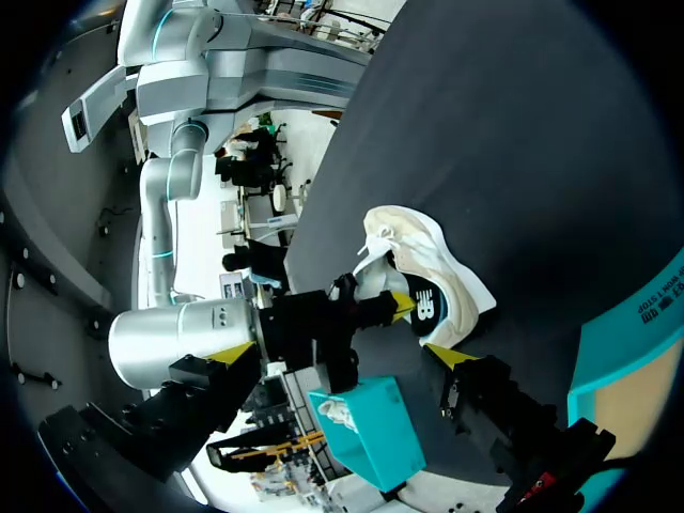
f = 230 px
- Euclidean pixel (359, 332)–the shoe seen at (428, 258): 0.38 m.
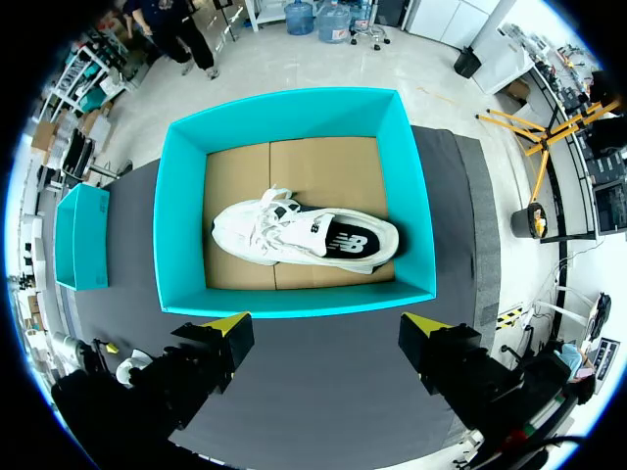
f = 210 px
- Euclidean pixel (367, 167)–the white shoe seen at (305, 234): 0.20 m.
